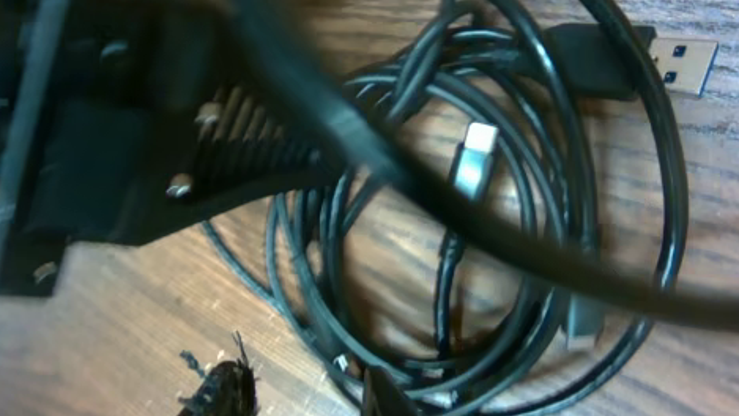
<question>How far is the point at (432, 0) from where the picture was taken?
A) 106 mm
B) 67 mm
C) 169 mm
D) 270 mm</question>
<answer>C</answer>
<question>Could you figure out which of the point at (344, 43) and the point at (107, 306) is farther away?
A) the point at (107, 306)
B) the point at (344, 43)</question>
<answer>A</answer>
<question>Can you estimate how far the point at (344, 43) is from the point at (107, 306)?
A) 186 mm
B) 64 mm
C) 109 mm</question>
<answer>A</answer>
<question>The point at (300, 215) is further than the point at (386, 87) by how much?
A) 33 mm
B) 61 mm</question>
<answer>A</answer>
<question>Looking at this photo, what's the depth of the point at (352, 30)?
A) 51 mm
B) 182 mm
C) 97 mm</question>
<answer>B</answer>
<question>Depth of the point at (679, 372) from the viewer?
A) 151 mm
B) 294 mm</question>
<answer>A</answer>
